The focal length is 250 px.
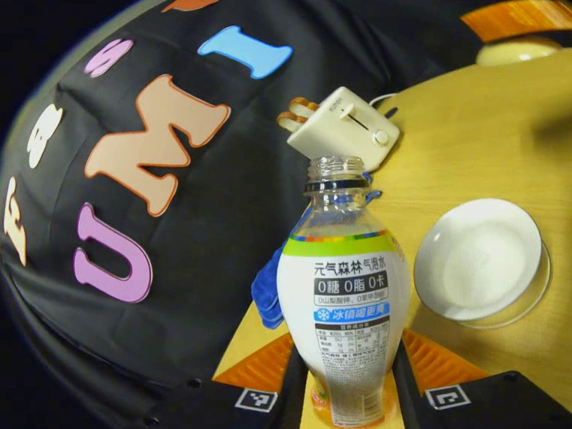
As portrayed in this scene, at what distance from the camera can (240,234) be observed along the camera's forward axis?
23.87 inches

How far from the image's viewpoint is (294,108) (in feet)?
1.397

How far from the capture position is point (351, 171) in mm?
90

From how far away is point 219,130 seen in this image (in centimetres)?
56.9

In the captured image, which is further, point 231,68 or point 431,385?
point 231,68

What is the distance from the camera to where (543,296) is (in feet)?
0.247

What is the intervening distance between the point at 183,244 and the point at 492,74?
81.3cm

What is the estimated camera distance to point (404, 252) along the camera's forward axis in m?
0.229

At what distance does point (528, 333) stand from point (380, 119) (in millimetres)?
400

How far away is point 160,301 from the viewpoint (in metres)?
0.559

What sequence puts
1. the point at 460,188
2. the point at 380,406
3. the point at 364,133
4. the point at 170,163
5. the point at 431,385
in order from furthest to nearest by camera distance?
1. the point at 170,163
2. the point at 364,133
3. the point at 460,188
4. the point at 380,406
5. the point at 431,385

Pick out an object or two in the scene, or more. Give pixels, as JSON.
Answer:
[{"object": "water bottle", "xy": [343, 294]}, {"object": "open white teacup", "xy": [481, 260]}]

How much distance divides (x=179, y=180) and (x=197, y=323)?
43.1 cm

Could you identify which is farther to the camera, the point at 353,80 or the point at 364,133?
the point at 353,80

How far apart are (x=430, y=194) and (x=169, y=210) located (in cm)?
55.7

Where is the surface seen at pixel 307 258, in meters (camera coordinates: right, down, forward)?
(0.007, 0.017, 0.080)

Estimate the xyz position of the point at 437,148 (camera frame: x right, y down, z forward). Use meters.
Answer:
(0.209, -0.114, 0.283)

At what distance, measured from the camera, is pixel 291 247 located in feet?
0.294
